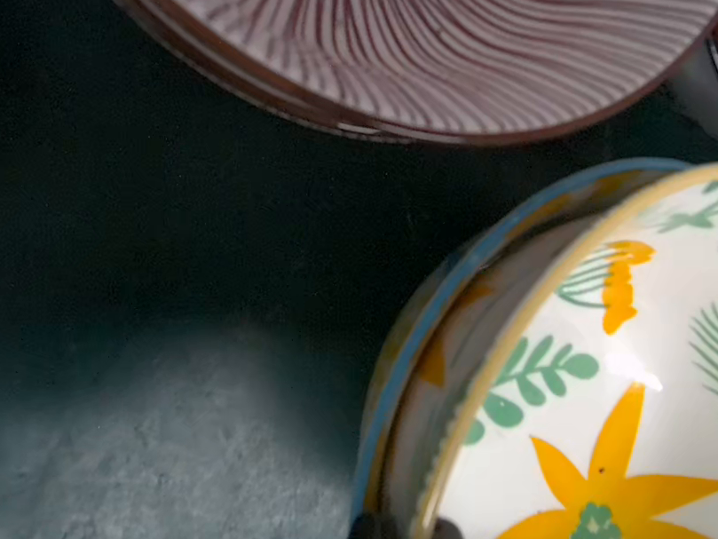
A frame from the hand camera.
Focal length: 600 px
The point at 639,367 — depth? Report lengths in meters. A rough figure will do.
0.15 meters

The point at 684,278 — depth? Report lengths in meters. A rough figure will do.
0.13 meters

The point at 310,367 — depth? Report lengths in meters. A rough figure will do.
0.15 meters

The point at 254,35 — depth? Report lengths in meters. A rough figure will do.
0.06 meters

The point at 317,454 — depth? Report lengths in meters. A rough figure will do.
0.16 meters

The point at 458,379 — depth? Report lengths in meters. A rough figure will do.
0.08 meters

